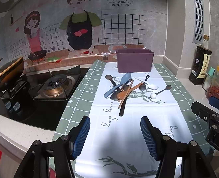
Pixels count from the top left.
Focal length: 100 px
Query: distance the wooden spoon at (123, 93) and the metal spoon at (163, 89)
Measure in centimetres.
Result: Roughly 18 cm.
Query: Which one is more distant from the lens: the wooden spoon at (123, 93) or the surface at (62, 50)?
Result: The surface at (62, 50) is the farther one.
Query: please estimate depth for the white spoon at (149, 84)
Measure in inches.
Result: It's about 16 in away.
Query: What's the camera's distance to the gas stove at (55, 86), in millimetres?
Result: Around 379 mm.
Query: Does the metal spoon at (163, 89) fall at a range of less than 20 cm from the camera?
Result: no
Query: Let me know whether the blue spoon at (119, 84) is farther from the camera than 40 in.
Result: no
